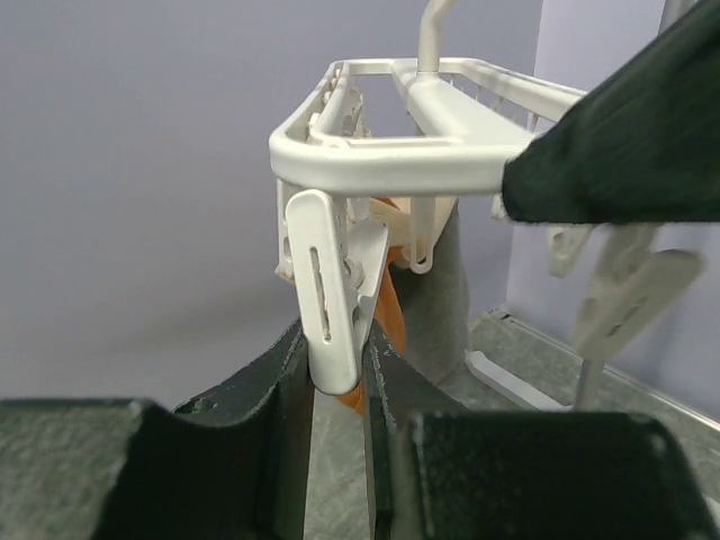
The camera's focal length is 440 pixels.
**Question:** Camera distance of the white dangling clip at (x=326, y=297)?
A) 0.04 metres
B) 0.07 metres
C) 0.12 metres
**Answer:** C

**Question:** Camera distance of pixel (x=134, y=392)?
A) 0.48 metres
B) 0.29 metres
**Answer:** A

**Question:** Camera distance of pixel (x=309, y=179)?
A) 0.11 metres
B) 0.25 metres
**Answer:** A

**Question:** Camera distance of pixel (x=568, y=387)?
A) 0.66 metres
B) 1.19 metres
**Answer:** A

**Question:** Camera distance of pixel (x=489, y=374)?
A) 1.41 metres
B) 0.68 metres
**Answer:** B

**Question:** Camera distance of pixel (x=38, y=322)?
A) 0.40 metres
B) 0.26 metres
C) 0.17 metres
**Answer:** A

